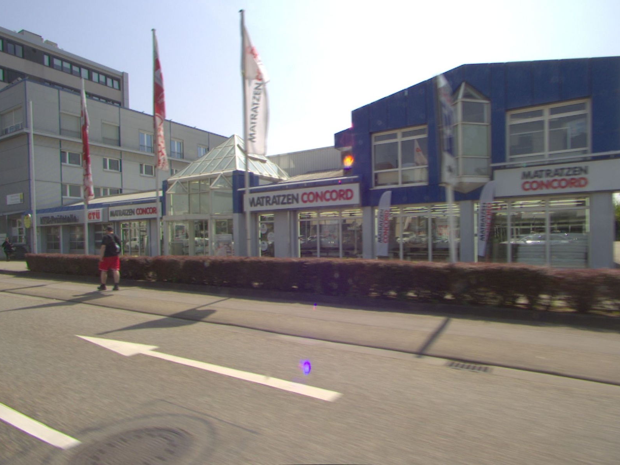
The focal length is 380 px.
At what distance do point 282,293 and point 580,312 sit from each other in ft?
19.3

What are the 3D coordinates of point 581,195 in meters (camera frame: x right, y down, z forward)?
(8.87, -1.17, 12.11)

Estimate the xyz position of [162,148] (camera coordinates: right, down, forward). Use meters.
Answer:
(-4.75, -2.59, 12.51)

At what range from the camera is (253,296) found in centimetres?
941

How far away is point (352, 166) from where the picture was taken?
17.8 metres

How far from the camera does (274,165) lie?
23.4 meters

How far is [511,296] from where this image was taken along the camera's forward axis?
6.78 m

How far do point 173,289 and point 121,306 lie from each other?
2231 millimetres

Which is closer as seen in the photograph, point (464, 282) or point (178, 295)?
point (464, 282)

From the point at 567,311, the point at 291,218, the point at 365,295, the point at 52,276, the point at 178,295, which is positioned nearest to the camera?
the point at 567,311

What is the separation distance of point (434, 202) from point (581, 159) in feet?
15.9

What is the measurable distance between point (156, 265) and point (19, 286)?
15.1 feet

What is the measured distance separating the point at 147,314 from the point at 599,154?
13158 millimetres

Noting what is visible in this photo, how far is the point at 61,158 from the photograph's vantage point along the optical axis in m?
34.2

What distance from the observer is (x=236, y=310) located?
7903 millimetres

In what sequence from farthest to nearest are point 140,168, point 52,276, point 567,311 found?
point 140,168 → point 52,276 → point 567,311

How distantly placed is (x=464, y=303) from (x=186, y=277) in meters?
7.64

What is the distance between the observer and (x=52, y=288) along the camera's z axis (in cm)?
1181

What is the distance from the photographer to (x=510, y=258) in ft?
43.4

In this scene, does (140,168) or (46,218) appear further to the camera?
(140,168)

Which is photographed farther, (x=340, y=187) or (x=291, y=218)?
(x=291, y=218)

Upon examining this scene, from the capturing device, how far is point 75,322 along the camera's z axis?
7149 mm

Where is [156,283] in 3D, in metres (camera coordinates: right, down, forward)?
(-4.56, 1.48, 11.51)
